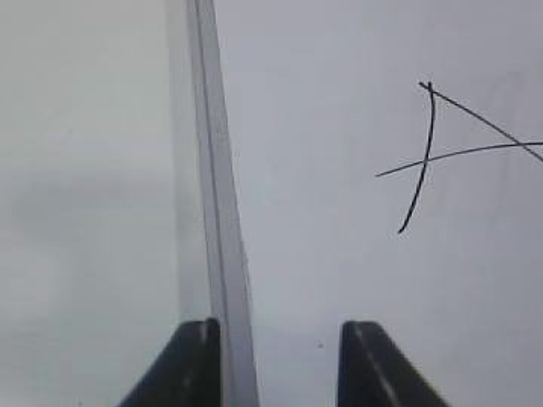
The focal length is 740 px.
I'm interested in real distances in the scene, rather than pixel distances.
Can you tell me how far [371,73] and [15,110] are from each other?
200 mm

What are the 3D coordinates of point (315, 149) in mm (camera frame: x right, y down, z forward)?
(23, -28, 381)

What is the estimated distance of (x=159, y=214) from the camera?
0.37 metres

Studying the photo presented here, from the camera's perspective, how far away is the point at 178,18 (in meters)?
0.45

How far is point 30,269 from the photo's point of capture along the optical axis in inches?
13.83

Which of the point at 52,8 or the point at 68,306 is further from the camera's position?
the point at 52,8

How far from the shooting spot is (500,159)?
0.37 metres

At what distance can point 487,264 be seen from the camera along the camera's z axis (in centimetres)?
33.5

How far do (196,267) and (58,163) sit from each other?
102 mm

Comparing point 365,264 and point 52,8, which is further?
point 52,8

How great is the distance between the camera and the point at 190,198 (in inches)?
14.61

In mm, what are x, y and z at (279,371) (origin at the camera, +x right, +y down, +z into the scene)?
(3, 70, 311)

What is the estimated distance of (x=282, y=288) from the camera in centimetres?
33.4

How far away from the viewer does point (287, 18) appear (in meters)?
0.44

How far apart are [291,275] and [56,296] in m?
0.11

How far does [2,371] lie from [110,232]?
0.261ft

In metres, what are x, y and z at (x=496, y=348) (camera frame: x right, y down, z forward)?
(0.093, 0.060, 0.312)

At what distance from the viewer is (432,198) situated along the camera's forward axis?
1.176 feet

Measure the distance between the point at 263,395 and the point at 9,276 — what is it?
0.441ft

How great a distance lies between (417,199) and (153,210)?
0.13 metres

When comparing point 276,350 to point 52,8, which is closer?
point 276,350
